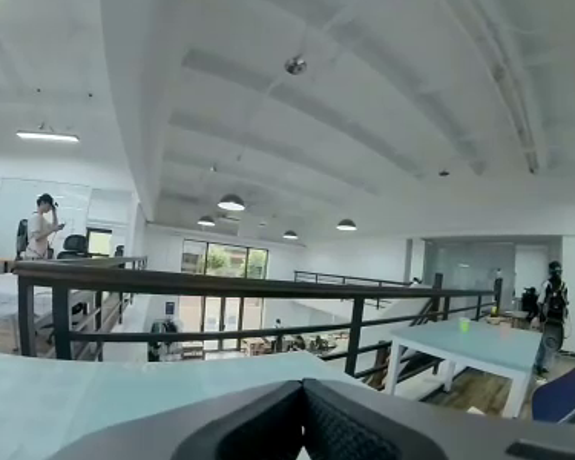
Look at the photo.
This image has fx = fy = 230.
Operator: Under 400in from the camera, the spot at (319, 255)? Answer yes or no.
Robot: Yes
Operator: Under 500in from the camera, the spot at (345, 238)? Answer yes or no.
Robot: Yes
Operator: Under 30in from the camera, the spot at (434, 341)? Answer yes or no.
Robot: No
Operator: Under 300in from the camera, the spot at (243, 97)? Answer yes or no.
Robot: Yes
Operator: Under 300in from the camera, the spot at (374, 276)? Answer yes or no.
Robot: Yes
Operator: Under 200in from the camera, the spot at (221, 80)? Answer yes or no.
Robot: Yes
